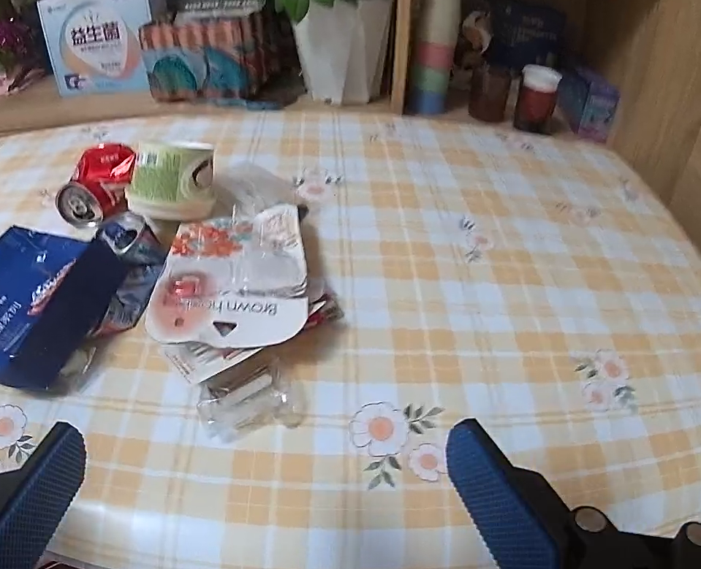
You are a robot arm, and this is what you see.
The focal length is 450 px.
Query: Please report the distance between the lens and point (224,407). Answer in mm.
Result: ~278 mm
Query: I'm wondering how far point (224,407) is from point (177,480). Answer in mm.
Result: ~58 mm
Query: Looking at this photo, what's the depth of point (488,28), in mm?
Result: ~733 mm
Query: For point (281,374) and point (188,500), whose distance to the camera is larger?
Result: Point (281,374)
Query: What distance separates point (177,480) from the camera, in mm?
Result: ~241 mm
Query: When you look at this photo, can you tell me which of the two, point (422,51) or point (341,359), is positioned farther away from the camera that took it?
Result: Point (422,51)
